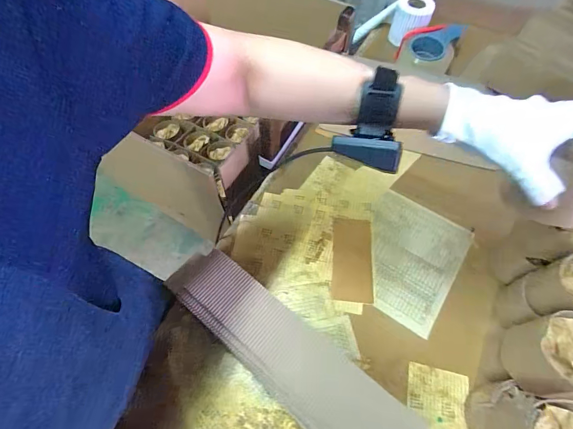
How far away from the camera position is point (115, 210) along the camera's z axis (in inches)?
61.85

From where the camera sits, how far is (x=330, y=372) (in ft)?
1.305

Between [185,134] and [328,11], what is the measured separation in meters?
0.576

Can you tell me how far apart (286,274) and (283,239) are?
62 millimetres

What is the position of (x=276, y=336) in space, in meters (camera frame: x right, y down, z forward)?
(-0.013, 0.156, 0.425)

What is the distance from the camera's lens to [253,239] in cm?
56.2

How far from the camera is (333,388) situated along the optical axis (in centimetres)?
39.0

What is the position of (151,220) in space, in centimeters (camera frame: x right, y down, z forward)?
(-63.8, 2.8, 157.7)

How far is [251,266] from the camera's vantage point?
0.537 meters

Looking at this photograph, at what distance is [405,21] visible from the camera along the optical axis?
0.780 metres

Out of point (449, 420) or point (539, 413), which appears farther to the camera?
point (449, 420)

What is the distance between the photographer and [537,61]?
0.618 metres

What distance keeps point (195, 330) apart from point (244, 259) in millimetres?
130

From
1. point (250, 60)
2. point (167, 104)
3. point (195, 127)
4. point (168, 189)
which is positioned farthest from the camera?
point (195, 127)

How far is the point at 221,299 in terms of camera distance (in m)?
0.451

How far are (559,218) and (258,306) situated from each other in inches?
13.69

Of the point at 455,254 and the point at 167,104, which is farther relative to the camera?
the point at 455,254

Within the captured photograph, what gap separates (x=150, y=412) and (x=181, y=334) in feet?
0.328

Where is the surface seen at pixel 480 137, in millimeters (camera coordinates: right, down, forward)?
(173, -68, 296)

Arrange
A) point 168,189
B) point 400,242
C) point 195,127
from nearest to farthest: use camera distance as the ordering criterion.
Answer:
point 400,242, point 168,189, point 195,127

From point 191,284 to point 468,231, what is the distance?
46.8cm

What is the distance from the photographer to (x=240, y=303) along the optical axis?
0.448 meters

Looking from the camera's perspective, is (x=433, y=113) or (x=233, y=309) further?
(x=233, y=309)
